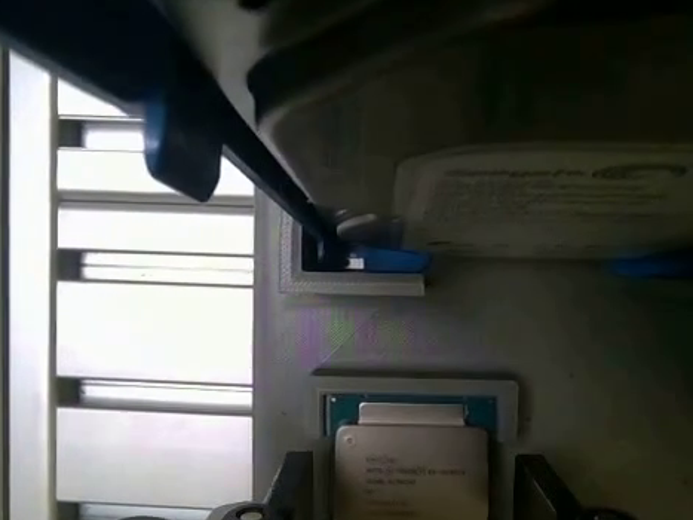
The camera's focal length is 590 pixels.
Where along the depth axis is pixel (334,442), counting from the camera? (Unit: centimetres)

15.7 centimetres.

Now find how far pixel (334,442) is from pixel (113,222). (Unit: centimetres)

9.5 centimetres.

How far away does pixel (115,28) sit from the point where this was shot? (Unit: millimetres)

33 millimetres.

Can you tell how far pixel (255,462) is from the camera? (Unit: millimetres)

170 millimetres.

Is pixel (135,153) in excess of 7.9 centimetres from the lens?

Yep.

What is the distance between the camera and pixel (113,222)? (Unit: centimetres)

18.2 centimetres.

